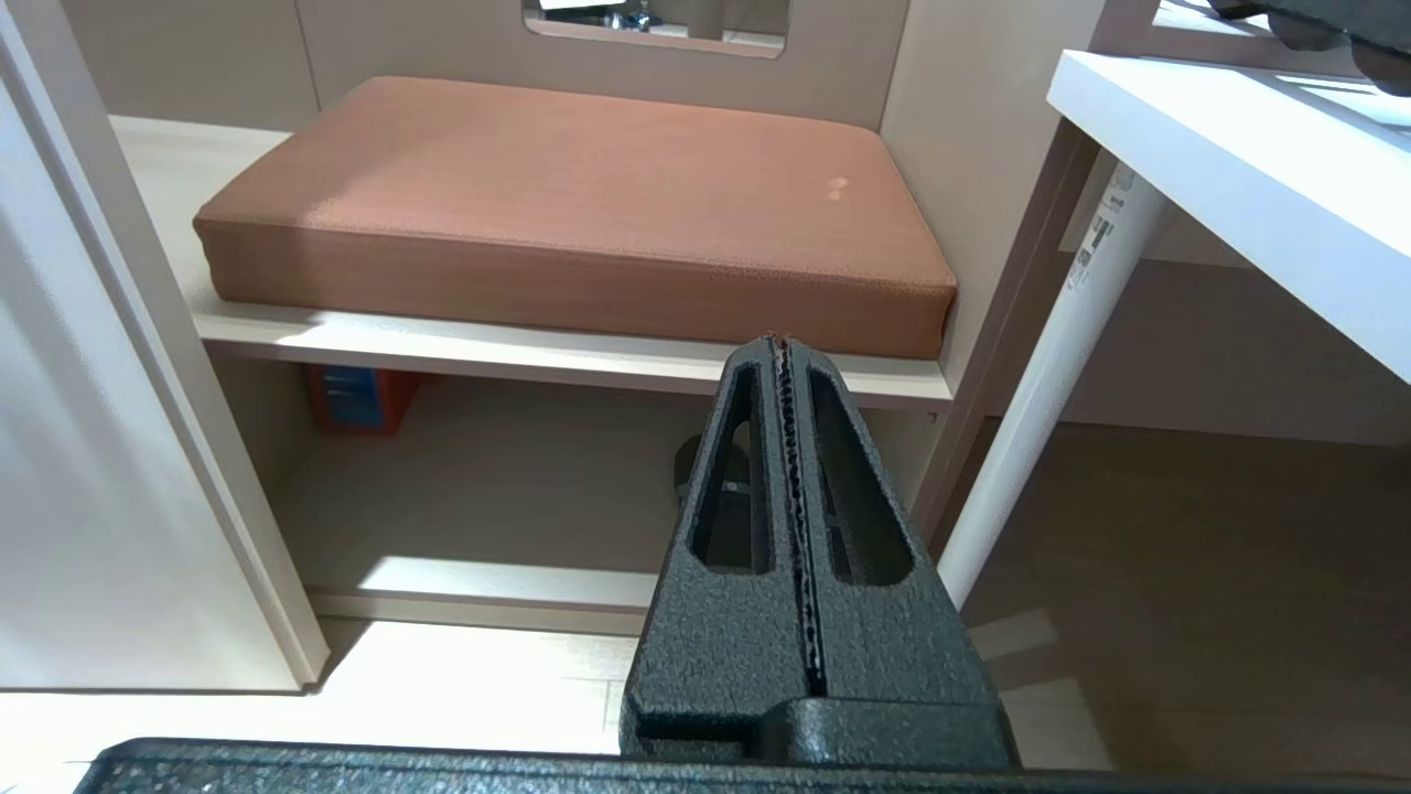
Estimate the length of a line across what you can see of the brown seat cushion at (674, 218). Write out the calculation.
Actual size ≈ 66.0 cm
Endpoints: (233, 181), (934, 240)
Size in pixels = √((934 - 233)² + (240 - 181)²) = 703 px
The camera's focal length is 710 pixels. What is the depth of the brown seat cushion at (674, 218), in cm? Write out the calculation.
Depth = focal length × actual size / size in pixels = 710 × 66.0 / 703 = 66.7 cm
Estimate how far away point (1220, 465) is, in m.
1.24
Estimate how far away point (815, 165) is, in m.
0.81
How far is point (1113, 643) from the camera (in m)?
0.95
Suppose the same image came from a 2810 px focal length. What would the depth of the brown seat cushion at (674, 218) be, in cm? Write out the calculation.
Depth = focal length × actual size / size in pixels = 2810 × 66.0 / 703 = 263.8 cm
